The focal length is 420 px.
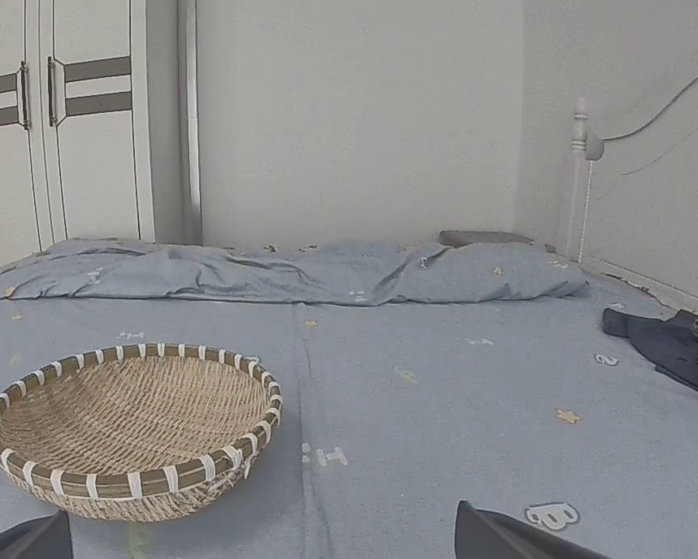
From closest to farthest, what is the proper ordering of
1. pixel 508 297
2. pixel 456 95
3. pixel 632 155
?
1. pixel 508 297
2. pixel 632 155
3. pixel 456 95

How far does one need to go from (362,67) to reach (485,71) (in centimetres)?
60.2

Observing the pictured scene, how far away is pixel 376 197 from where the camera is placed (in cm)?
197.6

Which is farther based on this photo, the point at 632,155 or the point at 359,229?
the point at 359,229

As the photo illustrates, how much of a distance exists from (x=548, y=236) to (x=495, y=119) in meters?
0.624

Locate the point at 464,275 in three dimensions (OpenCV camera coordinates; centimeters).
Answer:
(27.6, -1.1, 101.4)

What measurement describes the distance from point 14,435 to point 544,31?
2.223m

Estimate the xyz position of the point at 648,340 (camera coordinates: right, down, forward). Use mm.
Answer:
(591, 109, 753)

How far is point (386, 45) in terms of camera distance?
181.8 centimetres

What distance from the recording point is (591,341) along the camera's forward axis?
30.49 inches

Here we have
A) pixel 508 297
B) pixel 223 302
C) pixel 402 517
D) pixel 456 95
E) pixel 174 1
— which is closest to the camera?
pixel 402 517

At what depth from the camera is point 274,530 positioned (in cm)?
30.6

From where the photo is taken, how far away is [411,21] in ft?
5.932

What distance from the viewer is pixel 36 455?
310mm

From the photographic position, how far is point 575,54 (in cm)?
150.6

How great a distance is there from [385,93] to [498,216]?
813 mm

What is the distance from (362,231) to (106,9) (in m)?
1.393

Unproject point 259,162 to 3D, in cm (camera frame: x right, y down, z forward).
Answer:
(-39.1, -53.2, 184.6)

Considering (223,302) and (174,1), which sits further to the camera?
(174,1)

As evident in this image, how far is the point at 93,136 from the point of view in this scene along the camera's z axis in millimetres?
1213

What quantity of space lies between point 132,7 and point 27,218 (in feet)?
2.716

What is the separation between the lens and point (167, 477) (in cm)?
24.5

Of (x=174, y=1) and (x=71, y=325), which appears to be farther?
(x=174, y=1)
